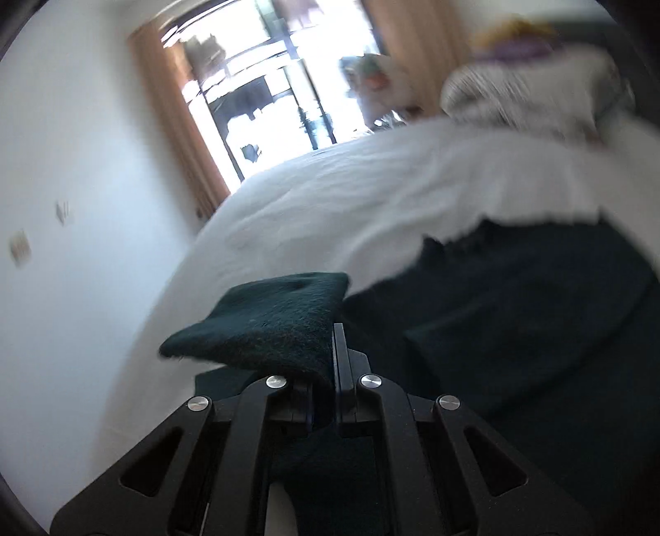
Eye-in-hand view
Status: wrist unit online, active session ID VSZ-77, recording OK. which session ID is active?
The active session ID is VSZ-77.
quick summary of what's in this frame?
A black gripper holds up part of a dark garment lying on a white bed, with a bright window and tan curtains in the background.
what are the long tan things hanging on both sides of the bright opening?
Those are curtains.
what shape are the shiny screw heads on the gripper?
They are round.
Compute the depth of the surface at 390,349 in camera coordinates. [cm] Tell me briefly.
Estimated at 15 centimeters.
